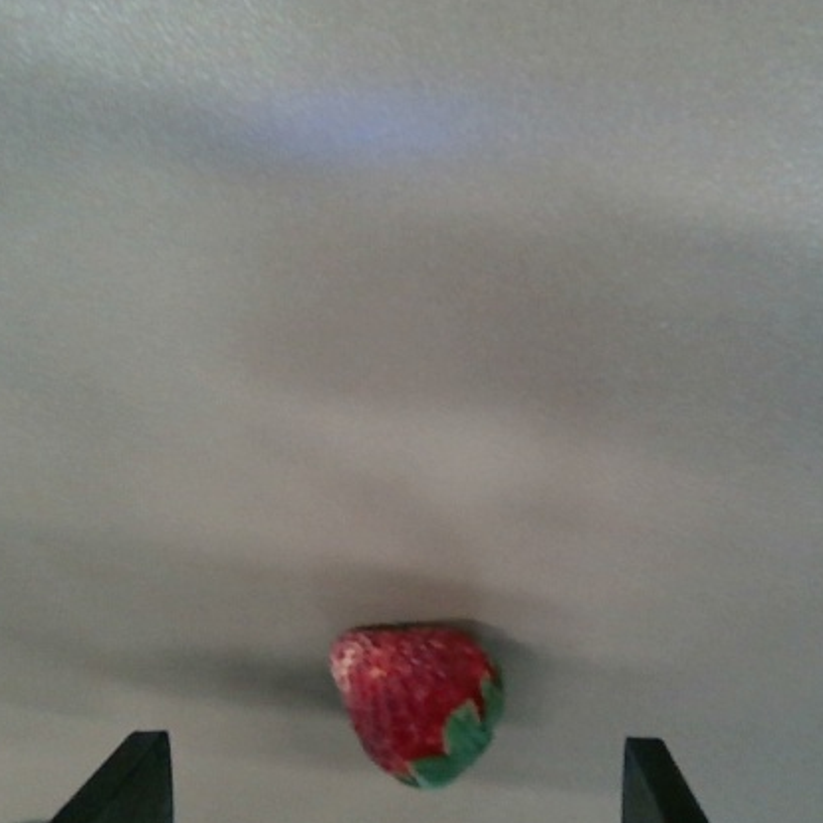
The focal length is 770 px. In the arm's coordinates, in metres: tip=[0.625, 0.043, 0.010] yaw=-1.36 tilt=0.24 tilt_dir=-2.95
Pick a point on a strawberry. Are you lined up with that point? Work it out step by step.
Strawberry: at (421, 687)
Spot straight below the gripper: (404, 750)
Error right in the image ≈ 0.004 m
Error up in the image ≈ 0.023 m
Image right, in the arm's axes = (cos(yaw), sin(yaw)) = (cos(-1.36), sin(-1.36)) = (0.209, -0.978)
Image up, in the arm's axes = (-sin(yaw), cos(yaw)) = (0.978, 0.209)
Move = error right · image right + error up · image up = 0.004 · (0.209, -0.978) + 0.023 · (0.978, 0.209) = (0.023, 0.001) m
New position = tip + move = (0.625, 0.043) + (0.023, 0.001) = (0.648, 0.044) m
Distance to move = √(0.023² + 0.001²) = 0.023 m
Lined up (within 0.02 m)? 0.023 ≥ 0.02, so no
